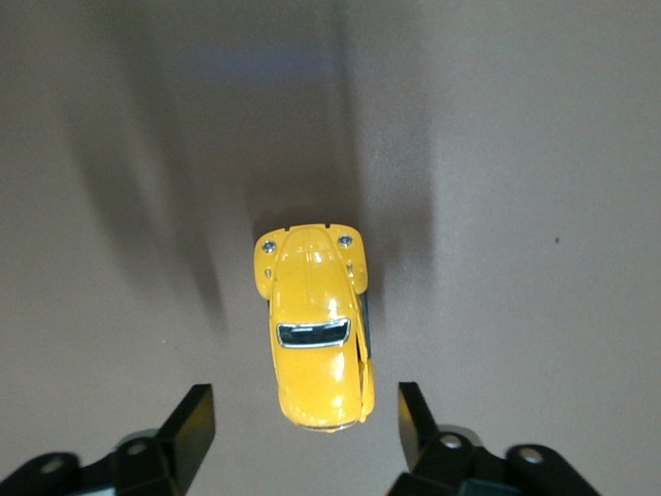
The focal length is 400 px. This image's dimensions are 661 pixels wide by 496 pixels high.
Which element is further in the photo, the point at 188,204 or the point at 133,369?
the point at 133,369

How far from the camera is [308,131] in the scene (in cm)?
16.3

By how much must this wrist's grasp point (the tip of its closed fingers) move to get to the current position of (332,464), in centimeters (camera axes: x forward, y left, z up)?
(6.1, -1.0, -6.2)

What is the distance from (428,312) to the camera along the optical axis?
19.1 cm

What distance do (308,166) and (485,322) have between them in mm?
112

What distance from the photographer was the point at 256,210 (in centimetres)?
17.4

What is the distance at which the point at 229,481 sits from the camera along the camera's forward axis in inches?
9.08

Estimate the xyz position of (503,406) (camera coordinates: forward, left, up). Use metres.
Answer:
(0.210, -0.090, -0.083)

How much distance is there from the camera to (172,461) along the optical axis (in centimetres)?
11.5

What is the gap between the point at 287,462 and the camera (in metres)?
0.225

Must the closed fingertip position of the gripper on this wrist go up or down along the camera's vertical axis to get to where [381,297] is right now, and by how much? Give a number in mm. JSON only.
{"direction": "up", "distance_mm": 37}

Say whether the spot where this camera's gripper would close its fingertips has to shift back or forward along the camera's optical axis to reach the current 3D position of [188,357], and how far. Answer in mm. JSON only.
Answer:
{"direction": "forward", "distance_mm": 38}

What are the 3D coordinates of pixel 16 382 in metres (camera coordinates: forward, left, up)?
(0.209, 0.167, -0.070)

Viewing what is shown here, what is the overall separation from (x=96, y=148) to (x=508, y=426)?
0.243m

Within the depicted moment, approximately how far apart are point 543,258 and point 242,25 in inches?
6.33

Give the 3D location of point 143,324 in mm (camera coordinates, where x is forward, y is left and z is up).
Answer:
(196, 93, -37)

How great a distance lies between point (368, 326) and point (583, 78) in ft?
0.445

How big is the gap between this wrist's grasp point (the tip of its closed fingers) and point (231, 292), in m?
0.060

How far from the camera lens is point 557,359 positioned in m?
0.199

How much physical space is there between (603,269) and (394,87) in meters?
0.127

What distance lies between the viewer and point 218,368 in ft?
0.668

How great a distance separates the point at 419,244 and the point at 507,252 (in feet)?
0.132

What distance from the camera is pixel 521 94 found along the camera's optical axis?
0.516ft

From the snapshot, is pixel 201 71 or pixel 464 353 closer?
pixel 201 71

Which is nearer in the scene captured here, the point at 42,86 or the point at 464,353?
the point at 42,86
